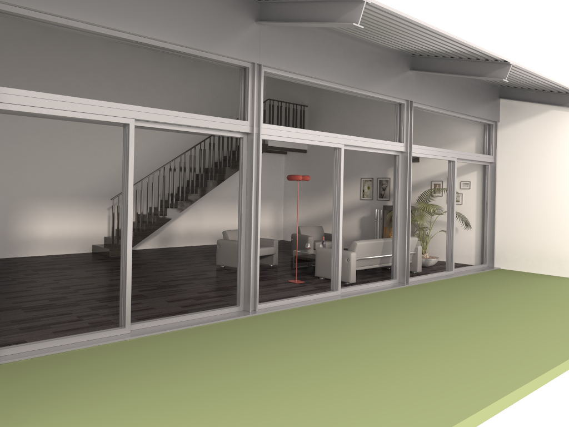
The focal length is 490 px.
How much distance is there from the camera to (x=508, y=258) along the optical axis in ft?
33.4

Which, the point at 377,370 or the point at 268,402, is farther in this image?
the point at 377,370

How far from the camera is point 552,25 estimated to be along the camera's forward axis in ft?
31.5

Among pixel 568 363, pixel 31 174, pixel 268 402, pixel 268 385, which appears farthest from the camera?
pixel 31 174

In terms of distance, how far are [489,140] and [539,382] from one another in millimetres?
7183

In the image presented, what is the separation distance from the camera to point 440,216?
11.4 metres

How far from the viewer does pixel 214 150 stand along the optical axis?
12.5 metres

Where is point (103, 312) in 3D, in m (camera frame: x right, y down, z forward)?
(-2.19, 1.43, 5.97)

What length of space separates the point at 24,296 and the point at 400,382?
5.28 meters

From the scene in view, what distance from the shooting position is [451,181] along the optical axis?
30.7ft

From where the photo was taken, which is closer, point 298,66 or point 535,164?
point 298,66

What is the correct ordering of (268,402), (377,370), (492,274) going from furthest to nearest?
(492,274), (377,370), (268,402)

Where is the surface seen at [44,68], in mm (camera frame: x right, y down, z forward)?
(-5687, -2981, 11679)

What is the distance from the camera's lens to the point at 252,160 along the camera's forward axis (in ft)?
19.8

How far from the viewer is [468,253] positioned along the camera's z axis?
35.6 ft

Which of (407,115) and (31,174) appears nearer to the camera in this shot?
(407,115)

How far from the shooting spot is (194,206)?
1332 centimetres

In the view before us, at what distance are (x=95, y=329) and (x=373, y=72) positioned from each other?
5246mm

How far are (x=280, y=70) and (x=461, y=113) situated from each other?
452 centimetres

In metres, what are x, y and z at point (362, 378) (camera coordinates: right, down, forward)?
(0.64, 1.50, 4.01)

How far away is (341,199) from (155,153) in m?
6.83

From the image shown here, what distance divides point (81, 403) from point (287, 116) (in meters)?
12.7

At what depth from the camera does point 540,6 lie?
9.79 metres
